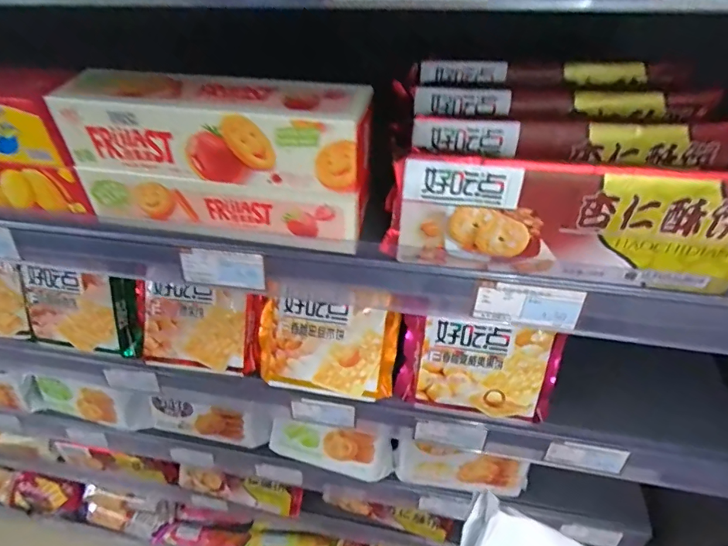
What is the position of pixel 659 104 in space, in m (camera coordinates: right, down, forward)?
(0.225, -0.129, 0.383)

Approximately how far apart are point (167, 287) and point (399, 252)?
286mm

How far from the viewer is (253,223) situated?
0.363 metres

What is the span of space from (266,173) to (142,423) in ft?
1.812

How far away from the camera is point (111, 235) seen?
0.383m

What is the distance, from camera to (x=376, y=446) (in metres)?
0.632

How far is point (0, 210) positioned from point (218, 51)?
0.300 metres

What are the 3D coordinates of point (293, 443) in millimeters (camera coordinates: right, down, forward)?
(-103, 246, 664)

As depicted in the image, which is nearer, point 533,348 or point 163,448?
point 533,348

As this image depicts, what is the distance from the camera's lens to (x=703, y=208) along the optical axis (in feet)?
1.018

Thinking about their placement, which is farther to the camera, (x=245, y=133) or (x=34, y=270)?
(x=34, y=270)

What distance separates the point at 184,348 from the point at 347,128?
34.9 centimetres

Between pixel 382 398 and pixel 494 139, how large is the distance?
294mm

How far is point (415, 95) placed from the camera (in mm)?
394

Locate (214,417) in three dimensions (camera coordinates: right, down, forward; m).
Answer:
(-0.222, 0.216, 0.674)

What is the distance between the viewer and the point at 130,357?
0.536 meters

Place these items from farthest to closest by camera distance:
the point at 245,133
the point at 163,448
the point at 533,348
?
the point at 163,448 → the point at 533,348 → the point at 245,133

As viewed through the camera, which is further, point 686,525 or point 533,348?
point 686,525

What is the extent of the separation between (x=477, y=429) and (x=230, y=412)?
1.154ft

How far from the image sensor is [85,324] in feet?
1.690

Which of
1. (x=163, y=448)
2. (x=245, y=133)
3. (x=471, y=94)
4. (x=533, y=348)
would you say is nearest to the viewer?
(x=245, y=133)

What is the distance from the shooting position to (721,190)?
30.2 centimetres

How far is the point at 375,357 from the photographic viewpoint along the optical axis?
1.616ft
